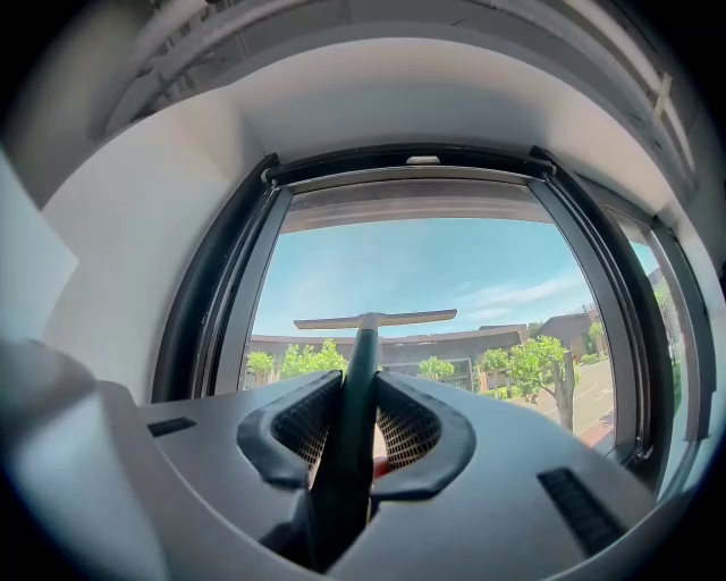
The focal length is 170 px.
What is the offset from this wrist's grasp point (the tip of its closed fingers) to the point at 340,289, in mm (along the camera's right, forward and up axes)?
(-29, 218, 48)

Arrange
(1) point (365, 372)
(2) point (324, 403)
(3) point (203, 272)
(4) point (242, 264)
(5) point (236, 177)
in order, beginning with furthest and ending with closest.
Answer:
(5) point (236, 177) > (4) point (242, 264) > (3) point (203, 272) > (1) point (365, 372) > (2) point (324, 403)

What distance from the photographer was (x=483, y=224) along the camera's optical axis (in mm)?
345

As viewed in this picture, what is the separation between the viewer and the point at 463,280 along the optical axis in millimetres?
297

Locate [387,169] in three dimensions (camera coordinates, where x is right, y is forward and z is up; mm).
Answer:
(66, 359, 280)

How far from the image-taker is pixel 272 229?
38.8 centimetres

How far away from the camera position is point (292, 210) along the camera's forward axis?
460 millimetres

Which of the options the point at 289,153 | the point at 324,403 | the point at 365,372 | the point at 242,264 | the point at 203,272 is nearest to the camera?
the point at 324,403

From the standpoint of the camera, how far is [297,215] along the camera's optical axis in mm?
446

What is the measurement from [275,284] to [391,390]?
339 mm

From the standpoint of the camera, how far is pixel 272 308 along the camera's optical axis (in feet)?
1.070

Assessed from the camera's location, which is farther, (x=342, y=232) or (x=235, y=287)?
(x=342, y=232)

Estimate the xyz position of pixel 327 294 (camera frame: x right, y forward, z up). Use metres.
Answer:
(-0.062, 0.325, -0.013)

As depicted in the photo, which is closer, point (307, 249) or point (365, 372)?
point (365, 372)

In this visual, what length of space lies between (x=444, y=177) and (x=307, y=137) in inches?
16.65

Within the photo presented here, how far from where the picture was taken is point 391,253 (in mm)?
344

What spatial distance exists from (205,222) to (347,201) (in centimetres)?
34.9

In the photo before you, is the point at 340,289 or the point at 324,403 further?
the point at 340,289

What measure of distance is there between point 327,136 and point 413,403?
0.619 meters

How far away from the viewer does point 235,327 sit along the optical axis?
0.263 meters

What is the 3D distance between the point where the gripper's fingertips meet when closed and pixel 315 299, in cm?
23.2

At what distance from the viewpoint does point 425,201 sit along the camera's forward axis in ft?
1.324

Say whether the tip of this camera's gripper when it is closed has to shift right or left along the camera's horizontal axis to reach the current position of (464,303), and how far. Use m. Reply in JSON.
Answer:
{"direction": "right", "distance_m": 0.196}

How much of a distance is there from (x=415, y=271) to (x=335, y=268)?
16.1 cm

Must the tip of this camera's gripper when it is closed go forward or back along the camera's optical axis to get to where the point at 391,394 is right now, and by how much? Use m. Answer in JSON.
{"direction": "back", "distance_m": 0.025}

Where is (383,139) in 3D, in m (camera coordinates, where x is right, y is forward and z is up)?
(0.073, 0.416, 0.443)

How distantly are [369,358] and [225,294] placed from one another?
0.277 m
